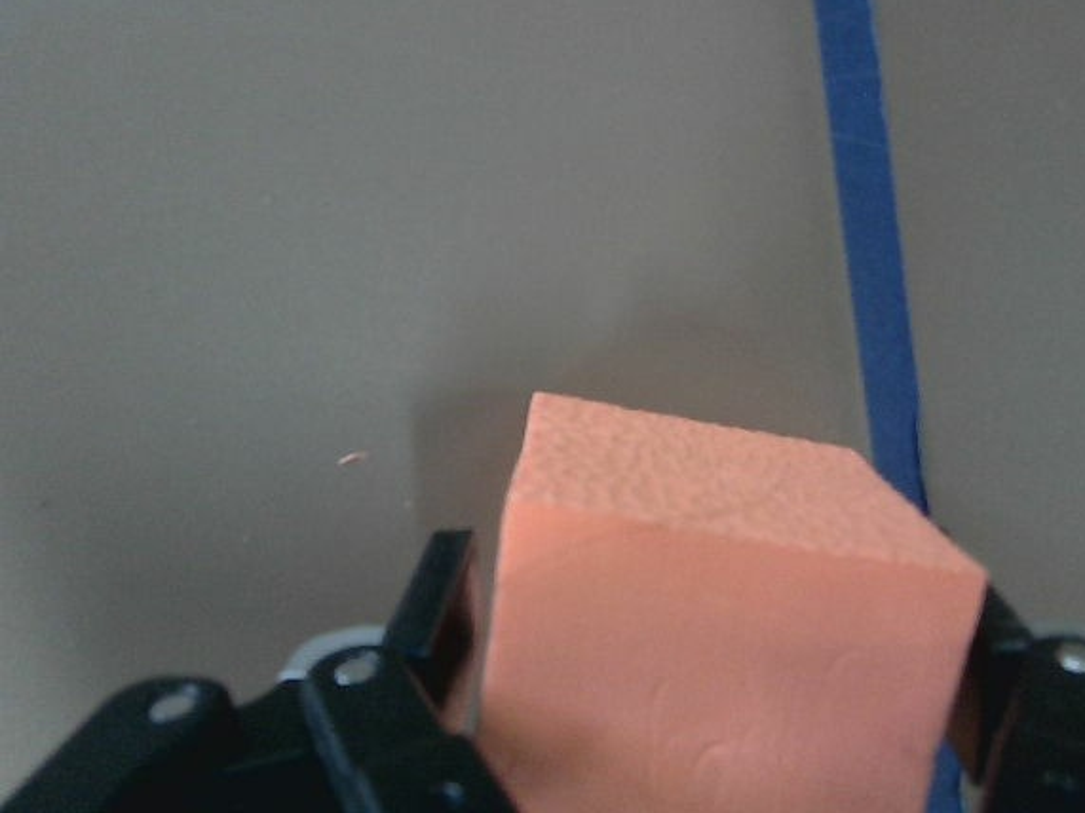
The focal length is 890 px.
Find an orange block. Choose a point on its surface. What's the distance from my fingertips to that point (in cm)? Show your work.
Where the fingertips would meet: pixel (687, 569), depth ≈ 15.9 cm
Orange block: pixel (732, 627), depth ≈ 11.6 cm
Forward = object depth - fingertip depth = 11.6 - 15.9 = -4.3 cm
Right of the fingertips ≈ 0.3 cm
Down from the fingertips ≈ -0.3 cm
Total distance = √(forward² + right² + down²) = √((-4.3)² + 0.3² + (-0.3)²) = 4.3 cm
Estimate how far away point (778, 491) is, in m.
0.14
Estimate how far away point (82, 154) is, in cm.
15.6
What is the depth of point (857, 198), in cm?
16.3
